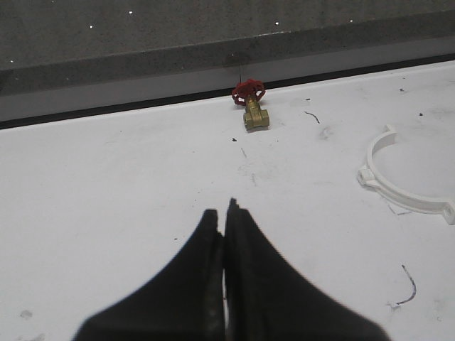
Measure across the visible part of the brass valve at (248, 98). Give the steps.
True size ~ 7.2 cm
Edge pixels: (246, 81), (254, 128)
Size in pixels = sqrt((254 - 246)**2 + (128 - 81)**2) = 48 px
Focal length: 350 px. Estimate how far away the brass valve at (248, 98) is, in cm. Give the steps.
Depth = focal length * true size / size in pixels = 350 * 7.2 / 48 = 52.5 cm
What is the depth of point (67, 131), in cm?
53.1
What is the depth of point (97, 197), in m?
0.430
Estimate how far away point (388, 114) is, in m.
0.509
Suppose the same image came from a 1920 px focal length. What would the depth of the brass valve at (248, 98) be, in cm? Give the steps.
Depth = focal length * true size / size in pixels = 1920 * 7.2 / 48 = 288.0 cm
